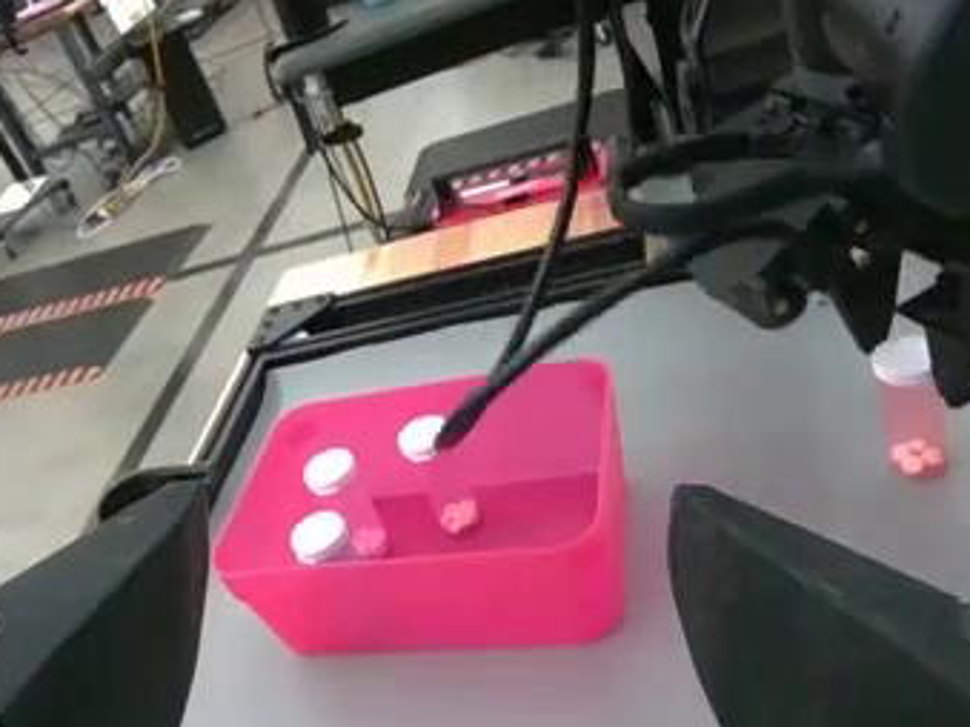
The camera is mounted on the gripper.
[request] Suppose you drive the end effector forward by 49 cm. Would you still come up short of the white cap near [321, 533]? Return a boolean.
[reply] False
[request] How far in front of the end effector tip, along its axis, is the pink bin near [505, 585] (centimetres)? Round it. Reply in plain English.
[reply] 23 cm.
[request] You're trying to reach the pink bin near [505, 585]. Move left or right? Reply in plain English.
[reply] I'd say right.
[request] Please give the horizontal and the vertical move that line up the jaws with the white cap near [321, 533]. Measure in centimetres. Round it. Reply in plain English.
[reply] Jog 3 cm left and 17 cm down.
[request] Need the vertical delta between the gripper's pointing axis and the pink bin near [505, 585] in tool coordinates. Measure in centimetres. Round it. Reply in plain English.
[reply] Go 16 cm down.
